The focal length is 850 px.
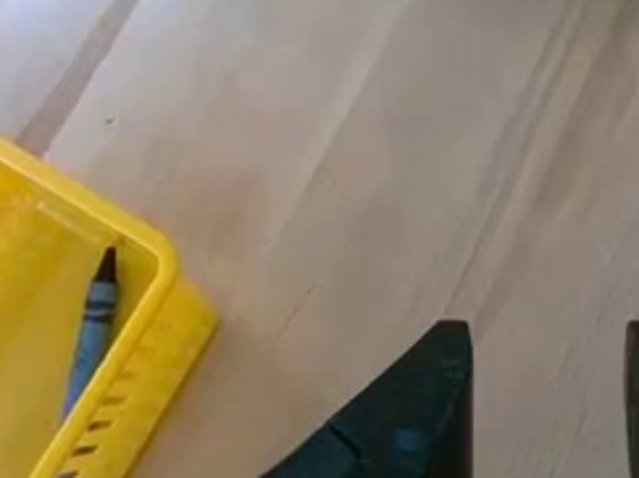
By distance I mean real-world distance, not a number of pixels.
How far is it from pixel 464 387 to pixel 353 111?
18.5 cm

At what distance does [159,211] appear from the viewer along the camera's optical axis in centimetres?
27.8

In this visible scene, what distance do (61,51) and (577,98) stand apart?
17.5cm

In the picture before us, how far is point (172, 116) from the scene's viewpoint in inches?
11.22

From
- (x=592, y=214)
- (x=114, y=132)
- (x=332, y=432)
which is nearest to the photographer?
(x=332, y=432)

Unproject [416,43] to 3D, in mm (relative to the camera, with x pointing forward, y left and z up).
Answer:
(262, -30, 61)

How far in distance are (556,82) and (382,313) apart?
85 mm

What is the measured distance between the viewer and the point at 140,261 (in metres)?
0.258

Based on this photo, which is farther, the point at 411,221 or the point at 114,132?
the point at 114,132

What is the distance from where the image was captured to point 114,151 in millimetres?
289

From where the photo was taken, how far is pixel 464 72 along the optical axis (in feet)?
0.833

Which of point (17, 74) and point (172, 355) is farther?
point (17, 74)

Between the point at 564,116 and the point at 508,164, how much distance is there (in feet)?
0.070

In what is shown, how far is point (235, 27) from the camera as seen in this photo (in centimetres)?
28.5

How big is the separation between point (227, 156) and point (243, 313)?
0.166ft

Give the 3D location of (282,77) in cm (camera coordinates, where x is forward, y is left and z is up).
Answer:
(27.5, 1.1, 5.1)

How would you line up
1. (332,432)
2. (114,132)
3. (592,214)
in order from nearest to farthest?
(332,432), (592,214), (114,132)

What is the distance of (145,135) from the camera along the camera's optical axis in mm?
287

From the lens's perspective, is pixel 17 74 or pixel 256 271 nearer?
pixel 256 271

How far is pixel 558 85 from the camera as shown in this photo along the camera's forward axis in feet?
0.796

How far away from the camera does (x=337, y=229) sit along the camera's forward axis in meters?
0.256

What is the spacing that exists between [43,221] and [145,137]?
4.1 cm

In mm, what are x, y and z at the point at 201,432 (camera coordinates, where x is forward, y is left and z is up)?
(255, 32, -55)
